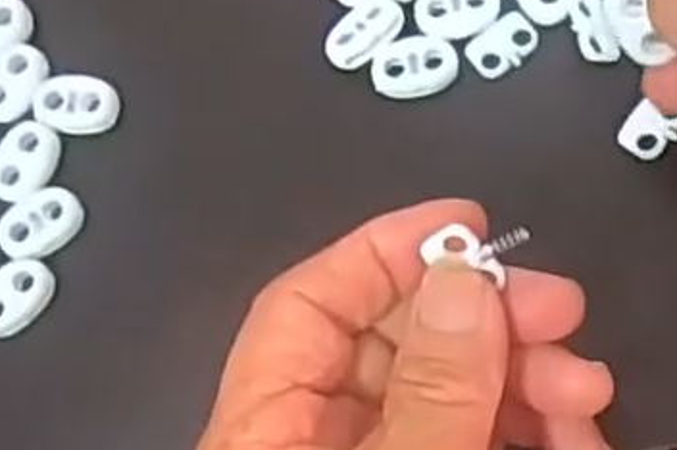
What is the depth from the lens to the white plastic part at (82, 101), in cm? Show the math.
Opposite edges: (32, 106), (121, 106)
Actual span across the view ≈ 2.3 cm
Apparent span = 121 − 32 = 89 px
Focal length ≈ 1130 px
Distance = focal length × actual span / apparent span = 1130 × 2.3 / 89 = 29.2 cm
